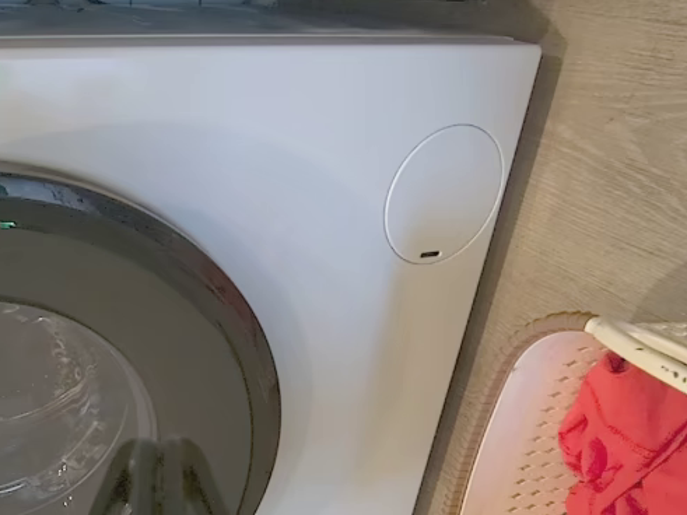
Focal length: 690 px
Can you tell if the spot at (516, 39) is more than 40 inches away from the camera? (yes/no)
no
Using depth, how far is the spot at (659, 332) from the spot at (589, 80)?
10.5 inches
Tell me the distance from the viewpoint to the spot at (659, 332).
15.8 inches
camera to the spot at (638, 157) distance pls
22.4 inches
